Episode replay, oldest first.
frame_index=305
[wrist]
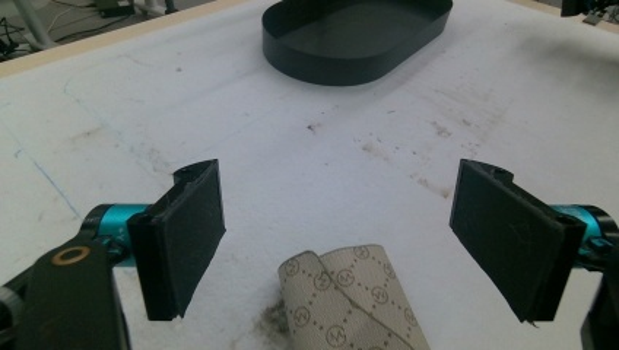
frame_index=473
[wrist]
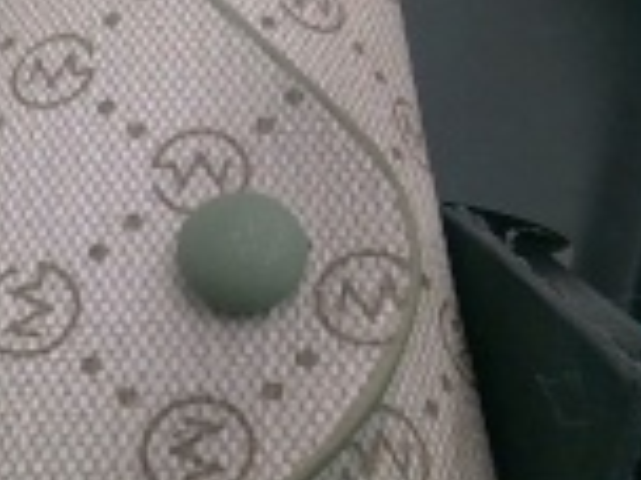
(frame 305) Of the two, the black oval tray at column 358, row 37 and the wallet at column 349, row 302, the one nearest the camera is the wallet.
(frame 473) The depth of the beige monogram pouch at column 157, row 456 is 70 millimetres.
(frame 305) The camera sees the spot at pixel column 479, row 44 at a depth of 407 millimetres.
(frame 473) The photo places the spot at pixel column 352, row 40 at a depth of 99 millimetres.
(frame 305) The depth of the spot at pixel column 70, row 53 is 327 millimetres.
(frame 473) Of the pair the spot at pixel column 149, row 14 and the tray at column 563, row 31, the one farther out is the tray at column 563, row 31.
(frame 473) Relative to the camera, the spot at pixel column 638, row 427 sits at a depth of 76 millimetres.
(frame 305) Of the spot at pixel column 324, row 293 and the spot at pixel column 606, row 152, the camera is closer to the spot at pixel column 324, row 293.
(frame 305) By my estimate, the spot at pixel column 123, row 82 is 297 millimetres from the camera.
